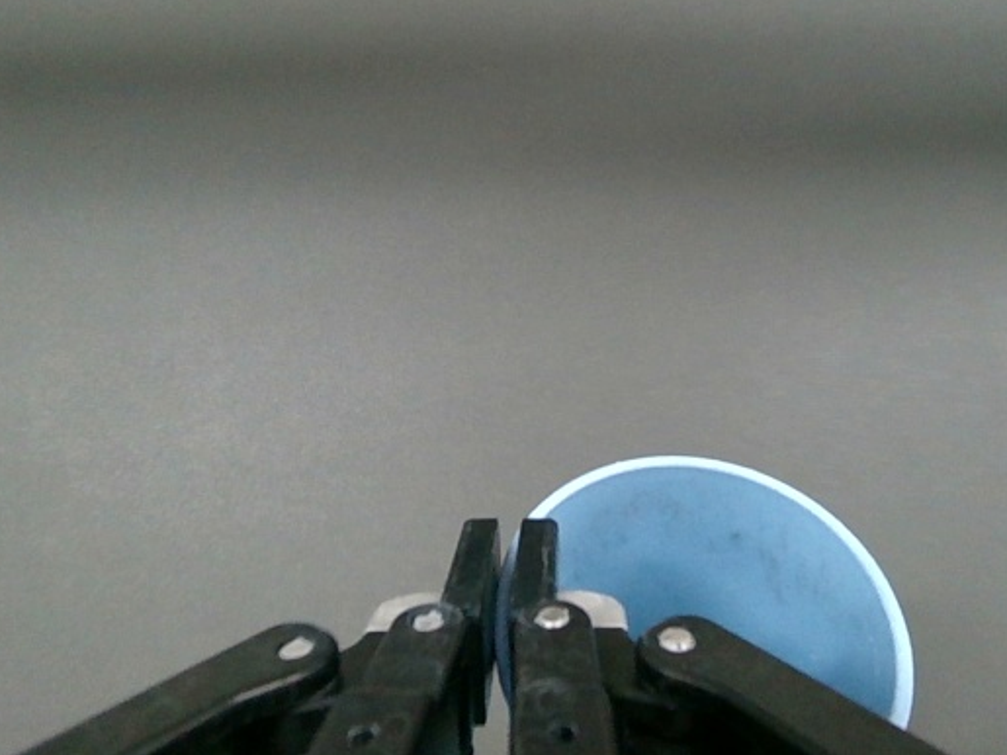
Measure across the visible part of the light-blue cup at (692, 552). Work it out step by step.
True size ≈ 7.5 cm
Opposite edges: (544, 502), (903, 624)
Size in the image = √((903 − 544)² + (624 − 502)²) = 379 px
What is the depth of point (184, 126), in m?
0.423
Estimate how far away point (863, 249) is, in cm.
40.6
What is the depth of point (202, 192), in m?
0.409
